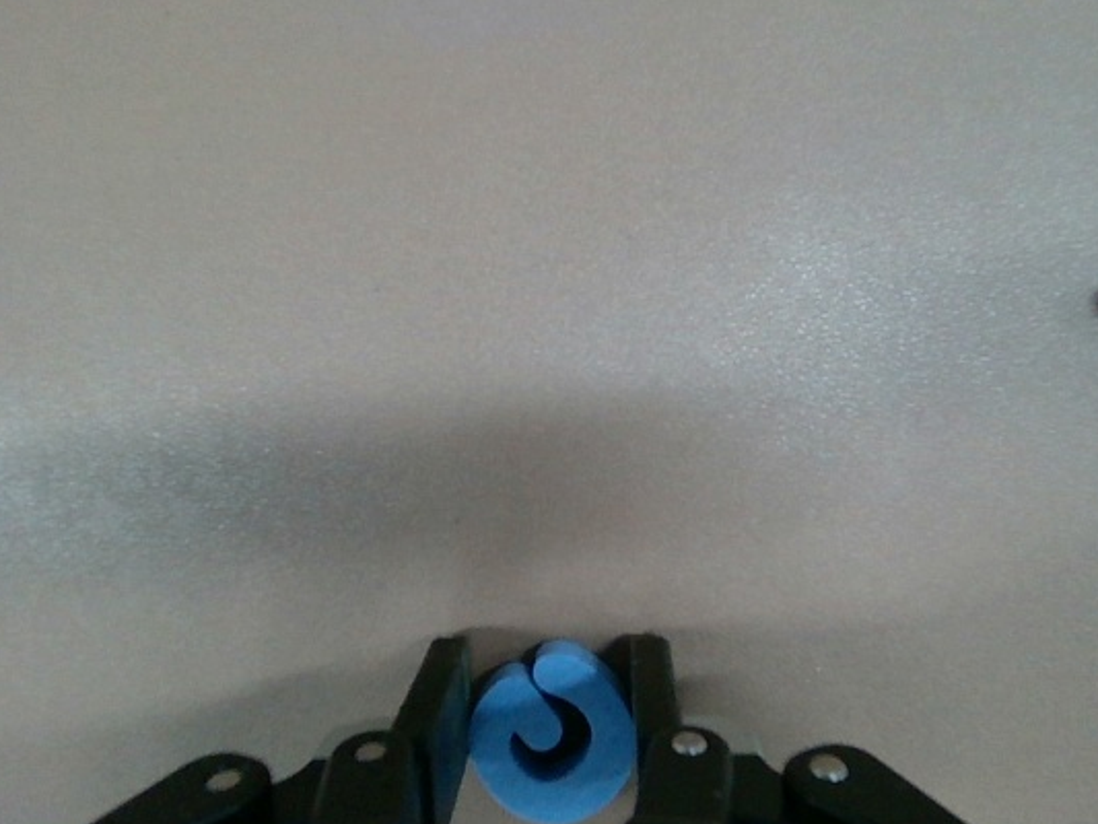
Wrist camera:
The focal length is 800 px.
1. Tell me the width of the blue curled letter at (x=553, y=781) in the real world.
Around 2.9 cm
2. The blue curled letter at (x=553, y=781) — depth?
Around 14.1 cm
